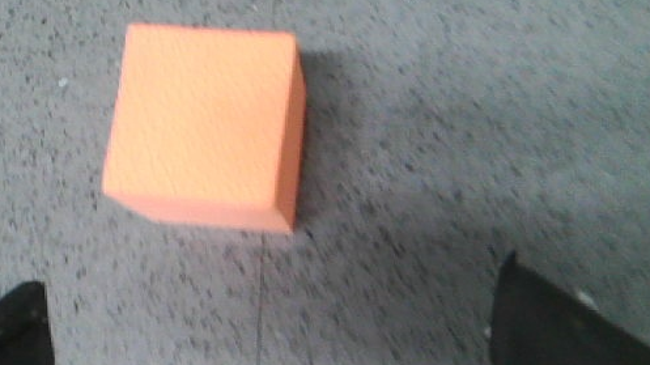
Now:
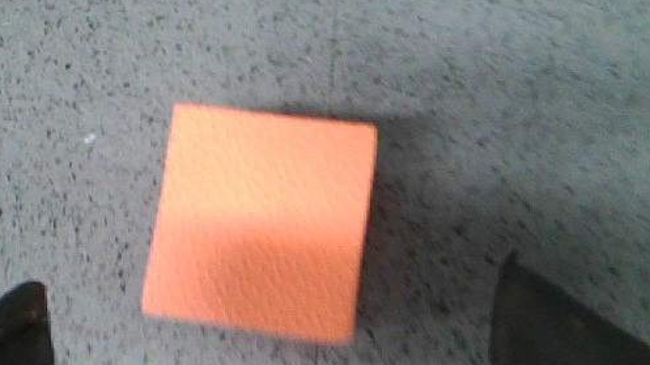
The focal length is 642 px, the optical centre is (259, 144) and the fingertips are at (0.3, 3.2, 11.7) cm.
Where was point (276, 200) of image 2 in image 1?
[212, 96]
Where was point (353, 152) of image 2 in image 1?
[276, 56]
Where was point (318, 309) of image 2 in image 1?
[246, 180]
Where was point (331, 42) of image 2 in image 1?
out of view
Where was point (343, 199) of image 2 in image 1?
[267, 93]
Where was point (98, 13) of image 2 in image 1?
out of view
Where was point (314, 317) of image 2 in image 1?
[243, 186]
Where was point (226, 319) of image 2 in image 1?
[173, 193]
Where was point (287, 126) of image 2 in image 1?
[221, 37]
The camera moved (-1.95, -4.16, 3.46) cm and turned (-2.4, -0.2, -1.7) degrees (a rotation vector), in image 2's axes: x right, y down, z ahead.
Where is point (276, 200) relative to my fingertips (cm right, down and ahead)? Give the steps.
In image 1: (212, 96)
Lens distortion: small
Corrected for the turn = (212, 96) rotated by (2.4, 0.2, 1.7) degrees = (216, 68)
Parallax in y = 68 − 200 = -132 px
Pixels from centre = 68 − 144 = -76 px
Depth = (focal length × move down − pixels from centre × move ahead) ÷ parallax = (642 × (-4.16) − (-76) × 3.46) ÷ (-132) = (-2670.72 − (-262.96)) ÷ (-132) = -2407.76 ÷ (-132) = 18.2 cm
Right of the camera = (x − centre x) × depth ÷ focal length = (276 − 259) × 18.2 ÷ 642 = 0.5 cm
Down from the camera = (y − centre y) × depth ÷ focal length = (200 − 144) × 18.2 ÷ 642 = 1.6 cm
Offset = (right, down, depth) − fingertips = (0.5, 1.6, 18.2) − (0.3, 3.2, 11.7) = (0.2, -1.6, 6.5) cm
Between the fingers? no
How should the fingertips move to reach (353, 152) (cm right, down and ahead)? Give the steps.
In image 1: (276, 56)
Lens distortion: small
Corrected for the turn = (276, 56) rotated by (2.4, 0.2, 1.7) degrees = (281, 29)
Parallax in y = 29 − 152 = -123 px
Pixels from centre = 29 − 144 = -115 px
Depth = (focal length × move down − pixels from centre × move ahead) ÷ parallax = (642 × (-4.16) − (-115) × 3.46) ÷ (-123) = (-2670.72 − (-397.9)) ÷ (-123) = -2272.82 ÷ (-123) = 18.5 cm
Right of the camera = (x − centre x) × depth ÷ focal length = (353 − 259) × 18.5 ÷ 642 = 2.7 cm
Down from the camera = (y − centre y) × depth ÷ focal length = (152 − 144) × 18.5 ÷ 642 = 0.2 cm
Offset = (right, down, depth) − fingertips = (2.7, 0.2, 18.5) − (0.3, 3.2, 11.7) = (2.4, -3.0, 6.8) cm
Between the fingers? no
